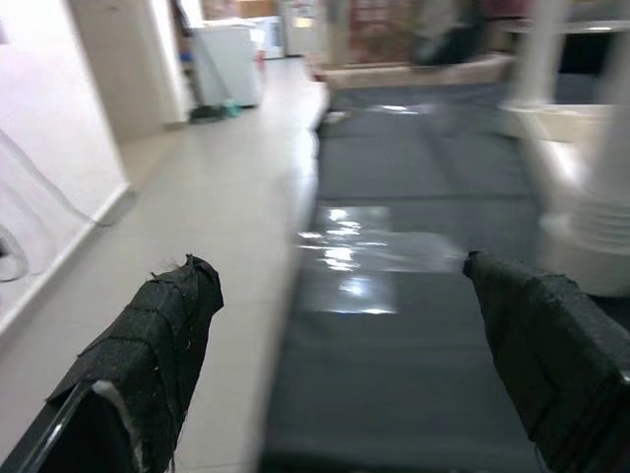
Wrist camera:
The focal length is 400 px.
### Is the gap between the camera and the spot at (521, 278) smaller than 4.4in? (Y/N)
Y.

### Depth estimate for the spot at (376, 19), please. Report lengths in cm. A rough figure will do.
The camera is 110cm from the spot at (376, 19).

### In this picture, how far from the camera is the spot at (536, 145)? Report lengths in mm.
I'd estimate 457mm.

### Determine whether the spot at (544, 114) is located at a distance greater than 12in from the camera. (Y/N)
Y.

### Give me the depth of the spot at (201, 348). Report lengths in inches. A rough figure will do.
Close to 4in.

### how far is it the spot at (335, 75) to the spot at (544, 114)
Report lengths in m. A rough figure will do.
Roughly 0.74m in a straight line.

